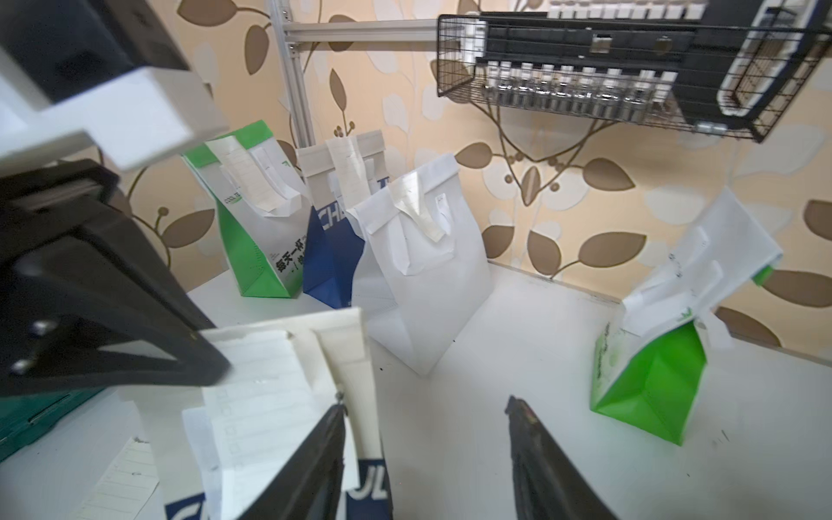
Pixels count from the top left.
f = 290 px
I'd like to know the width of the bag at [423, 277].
Approx. 24.1 cm.

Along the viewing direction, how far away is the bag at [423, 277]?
Approx. 43.3 cm.

